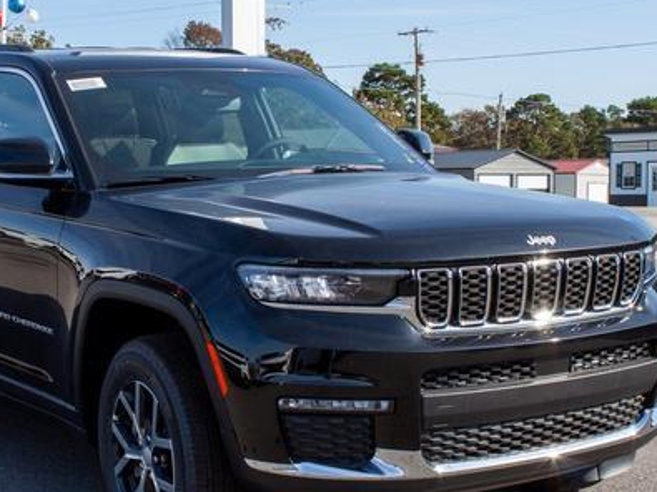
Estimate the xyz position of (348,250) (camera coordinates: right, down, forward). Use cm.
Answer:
(6, 1, 360)

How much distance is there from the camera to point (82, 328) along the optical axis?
4352 mm

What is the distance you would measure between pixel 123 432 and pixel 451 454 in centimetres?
125

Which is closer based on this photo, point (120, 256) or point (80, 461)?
point (120, 256)

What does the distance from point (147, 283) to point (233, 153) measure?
44.8 inches

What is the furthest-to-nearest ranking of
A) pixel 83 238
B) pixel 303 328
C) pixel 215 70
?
pixel 215 70
pixel 83 238
pixel 303 328

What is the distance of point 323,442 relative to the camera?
3.58m

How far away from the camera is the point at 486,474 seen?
3.75 metres

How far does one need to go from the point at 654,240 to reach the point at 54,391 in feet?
7.82

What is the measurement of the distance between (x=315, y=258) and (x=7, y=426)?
328 cm

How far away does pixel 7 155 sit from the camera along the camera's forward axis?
4485 millimetres

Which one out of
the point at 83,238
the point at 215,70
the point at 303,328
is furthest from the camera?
the point at 215,70

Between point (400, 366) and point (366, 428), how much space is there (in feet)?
0.70

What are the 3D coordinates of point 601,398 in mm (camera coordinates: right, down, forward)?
(906, 507, 3999)

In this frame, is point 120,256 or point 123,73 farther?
point 123,73

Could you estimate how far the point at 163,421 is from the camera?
400cm

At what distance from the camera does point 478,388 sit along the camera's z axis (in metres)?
3.68

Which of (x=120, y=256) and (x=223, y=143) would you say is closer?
(x=120, y=256)

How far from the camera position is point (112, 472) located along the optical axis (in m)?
4.31

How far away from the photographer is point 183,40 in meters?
58.3

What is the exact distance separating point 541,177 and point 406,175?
6794 centimetres

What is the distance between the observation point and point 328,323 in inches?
140

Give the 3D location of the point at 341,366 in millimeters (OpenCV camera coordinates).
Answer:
(39, 361, 3537)
